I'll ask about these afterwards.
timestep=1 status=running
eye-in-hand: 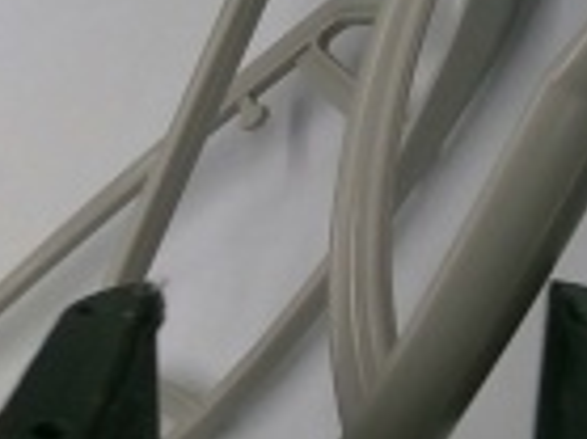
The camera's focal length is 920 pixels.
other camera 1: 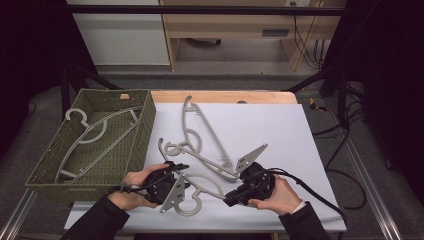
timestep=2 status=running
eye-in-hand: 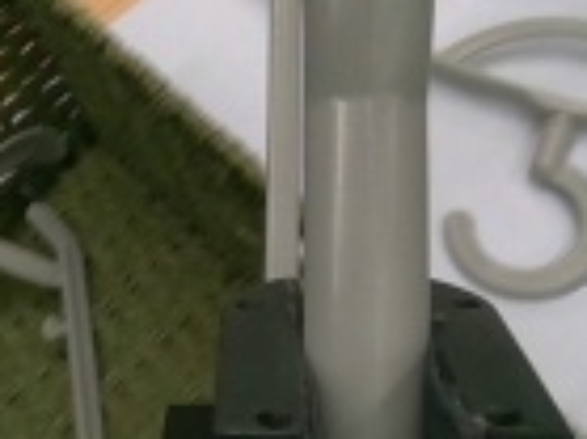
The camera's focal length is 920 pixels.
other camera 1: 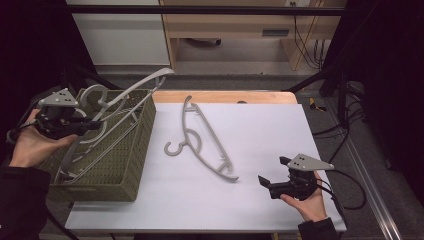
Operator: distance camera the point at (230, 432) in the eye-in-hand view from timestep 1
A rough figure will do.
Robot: 28 centimeters
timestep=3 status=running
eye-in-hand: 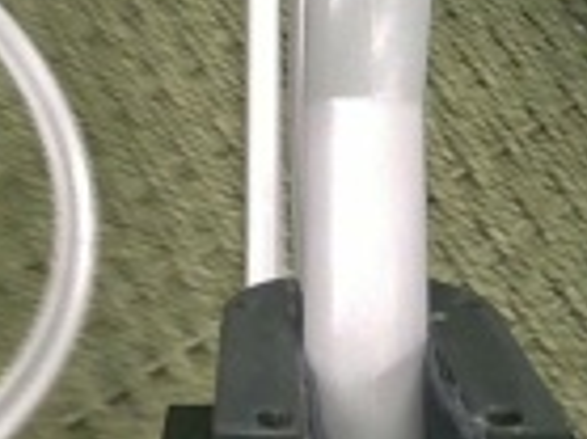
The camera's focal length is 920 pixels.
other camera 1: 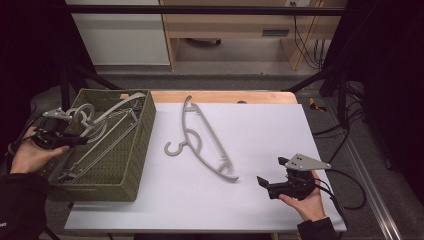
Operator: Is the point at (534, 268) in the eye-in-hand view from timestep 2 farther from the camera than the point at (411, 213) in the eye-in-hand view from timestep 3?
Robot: yes
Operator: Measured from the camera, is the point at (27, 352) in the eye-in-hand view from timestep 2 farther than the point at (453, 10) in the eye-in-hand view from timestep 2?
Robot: no
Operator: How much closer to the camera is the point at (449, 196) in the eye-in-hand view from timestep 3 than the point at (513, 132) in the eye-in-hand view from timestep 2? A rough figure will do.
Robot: 15 centimeters
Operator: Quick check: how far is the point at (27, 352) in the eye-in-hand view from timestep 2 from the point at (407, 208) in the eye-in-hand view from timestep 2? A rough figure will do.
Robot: 30 centimeters
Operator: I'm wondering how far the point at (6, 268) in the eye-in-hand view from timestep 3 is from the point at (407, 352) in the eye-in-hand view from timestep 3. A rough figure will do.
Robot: 19 centimeters
